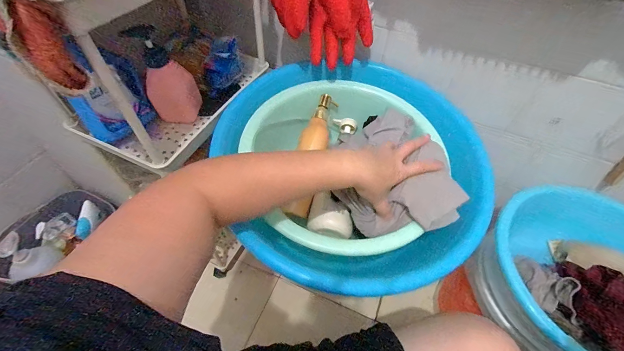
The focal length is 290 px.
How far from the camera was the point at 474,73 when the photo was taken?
1.880ft

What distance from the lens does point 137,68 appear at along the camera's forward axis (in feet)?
1.44

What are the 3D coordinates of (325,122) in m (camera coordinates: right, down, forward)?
(0.026, -0.106, 0.579)

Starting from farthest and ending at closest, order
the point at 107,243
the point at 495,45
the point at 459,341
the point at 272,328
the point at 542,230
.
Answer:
the point at 272,328
the point at 542,230
the point at 495,45
the point at 459,341
the point at 107,243

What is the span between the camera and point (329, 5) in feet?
1.59

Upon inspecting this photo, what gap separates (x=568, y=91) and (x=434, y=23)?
0.904 feet

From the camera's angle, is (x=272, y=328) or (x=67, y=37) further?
(x=272, y=328)

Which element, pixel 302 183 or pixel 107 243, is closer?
pixel 107 243

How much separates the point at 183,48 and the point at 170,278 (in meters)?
0.40

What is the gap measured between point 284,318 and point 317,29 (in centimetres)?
72.7

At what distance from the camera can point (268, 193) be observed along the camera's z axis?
334 millimetres

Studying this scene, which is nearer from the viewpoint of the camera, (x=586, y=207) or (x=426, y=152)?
(x=426, y=152)

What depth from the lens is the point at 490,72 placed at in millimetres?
561

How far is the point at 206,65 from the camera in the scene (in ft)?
1.79

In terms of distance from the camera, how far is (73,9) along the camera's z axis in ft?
0.85

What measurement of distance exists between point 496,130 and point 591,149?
181 millimetres

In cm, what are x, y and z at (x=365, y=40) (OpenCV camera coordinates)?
(9.9, -25.1, 53.8)

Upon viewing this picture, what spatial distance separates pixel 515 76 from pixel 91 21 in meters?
0.66

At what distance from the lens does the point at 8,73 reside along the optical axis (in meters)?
0.35

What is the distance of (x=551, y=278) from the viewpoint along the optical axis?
0.52m

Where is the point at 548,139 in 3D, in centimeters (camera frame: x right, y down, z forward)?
(49.5, -7.6, 60.5)

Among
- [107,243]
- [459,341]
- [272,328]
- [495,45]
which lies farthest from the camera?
[272,328]

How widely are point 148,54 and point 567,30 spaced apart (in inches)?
26.33
